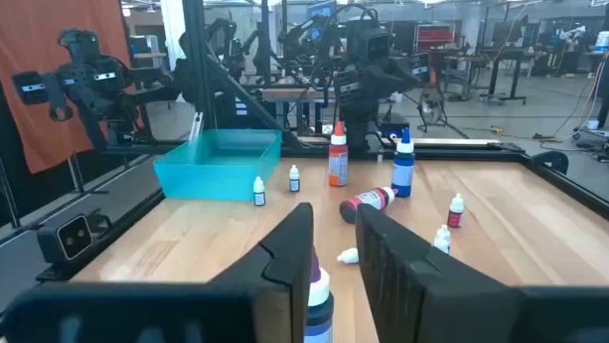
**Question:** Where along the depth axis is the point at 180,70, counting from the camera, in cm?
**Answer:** The camera is 75 centimeters from the point at 180,70.

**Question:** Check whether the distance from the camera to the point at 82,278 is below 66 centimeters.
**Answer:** yes

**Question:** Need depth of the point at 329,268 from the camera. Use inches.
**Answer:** About 15 inches.

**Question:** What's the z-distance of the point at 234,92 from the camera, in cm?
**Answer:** 76 centimeters, roughly.

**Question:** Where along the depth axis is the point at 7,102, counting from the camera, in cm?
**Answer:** It's 176 centimeters away.

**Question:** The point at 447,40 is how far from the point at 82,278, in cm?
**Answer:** 415 centimeters or so.

